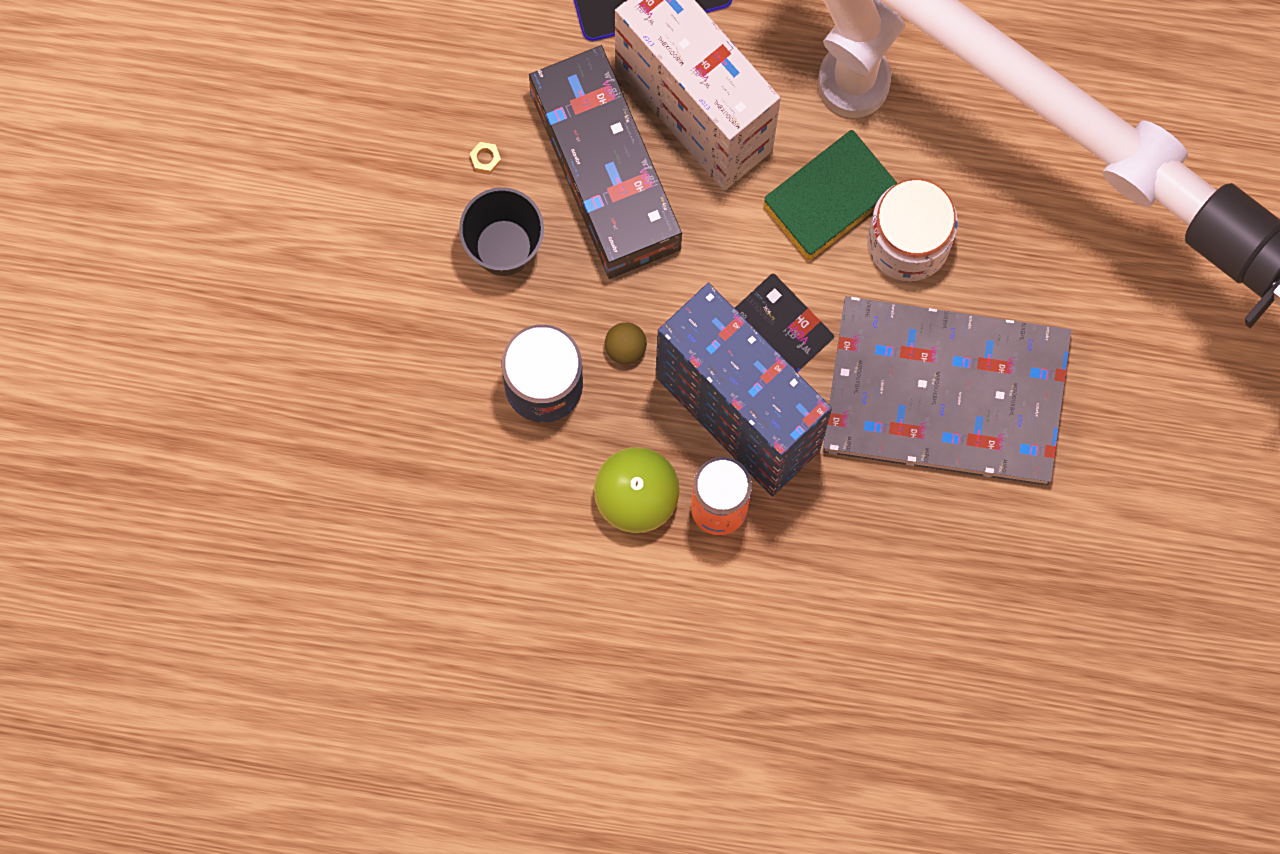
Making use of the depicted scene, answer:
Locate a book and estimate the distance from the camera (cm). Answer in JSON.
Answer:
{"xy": [947, 391], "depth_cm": 396.2}

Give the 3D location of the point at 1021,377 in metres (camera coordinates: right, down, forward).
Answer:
(0.358, -0.047, 3.965)

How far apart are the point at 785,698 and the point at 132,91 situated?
0.851 meters

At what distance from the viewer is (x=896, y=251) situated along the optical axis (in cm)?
390.9

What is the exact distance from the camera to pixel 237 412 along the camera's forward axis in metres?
3.979

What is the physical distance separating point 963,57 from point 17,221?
94.1cm

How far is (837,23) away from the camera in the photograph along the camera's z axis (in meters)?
3.811

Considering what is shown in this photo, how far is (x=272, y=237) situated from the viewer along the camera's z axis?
13.154ft

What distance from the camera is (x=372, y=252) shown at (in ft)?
13.148

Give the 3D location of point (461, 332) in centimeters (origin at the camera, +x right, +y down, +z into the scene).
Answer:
(-16.9, -8.9, 399.4)

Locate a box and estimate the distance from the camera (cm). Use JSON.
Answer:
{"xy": [740, 389], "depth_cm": 375.4}

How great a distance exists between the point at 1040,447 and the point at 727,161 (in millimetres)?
399

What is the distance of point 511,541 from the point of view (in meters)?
3.959

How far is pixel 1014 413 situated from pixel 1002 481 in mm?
66

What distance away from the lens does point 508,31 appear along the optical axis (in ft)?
13.276

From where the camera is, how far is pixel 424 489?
3.967 m
